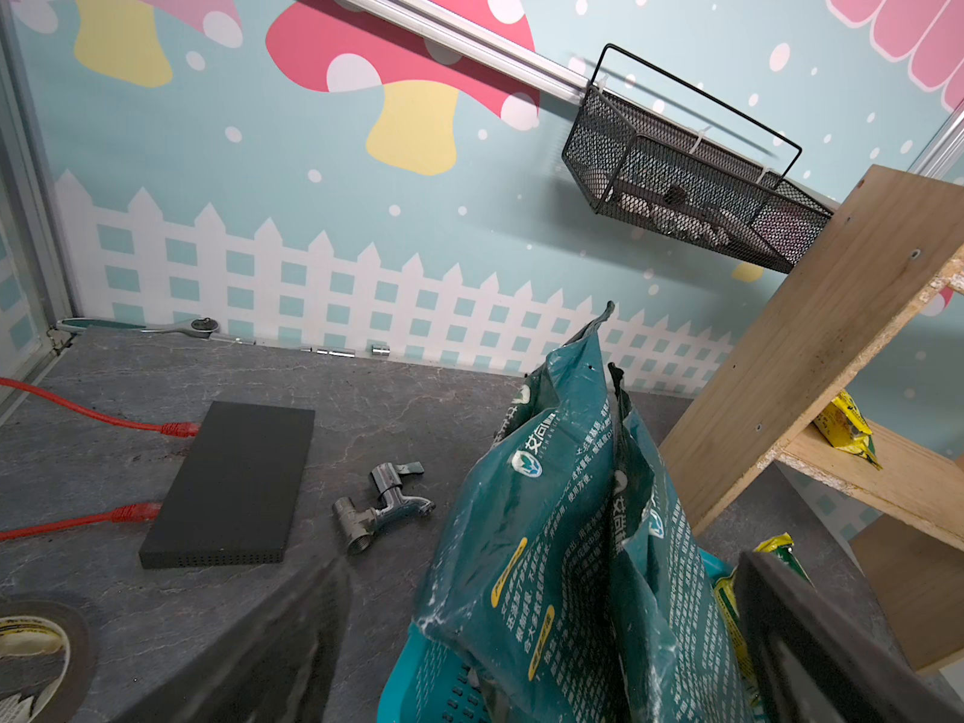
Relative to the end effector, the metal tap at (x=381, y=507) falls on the left.
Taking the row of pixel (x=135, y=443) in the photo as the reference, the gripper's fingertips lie below it.
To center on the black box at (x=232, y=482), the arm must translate left.
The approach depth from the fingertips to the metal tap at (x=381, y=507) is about 264 mm.
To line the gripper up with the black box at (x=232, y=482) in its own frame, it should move 288 mm to the left and 189 mm down.
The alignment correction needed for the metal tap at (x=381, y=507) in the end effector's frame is 170 mm to the left and 257 mm down.
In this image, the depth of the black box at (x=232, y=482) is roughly 384 mm.
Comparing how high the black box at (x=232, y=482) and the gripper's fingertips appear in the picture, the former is higher.
